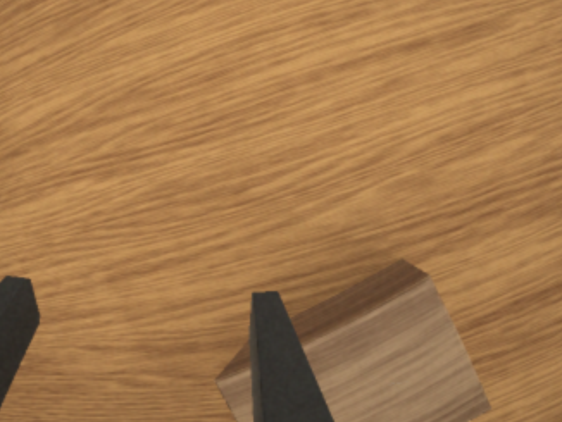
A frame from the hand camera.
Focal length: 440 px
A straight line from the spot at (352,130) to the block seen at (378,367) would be 11.4 cm long.
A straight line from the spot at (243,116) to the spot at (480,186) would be 12.3 cm long.
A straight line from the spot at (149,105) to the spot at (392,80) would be 12.8 cm long.
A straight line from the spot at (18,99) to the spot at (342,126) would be 20.0 cm long.
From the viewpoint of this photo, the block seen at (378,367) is 13.7 cm away.
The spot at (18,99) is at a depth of 23.5 cm.
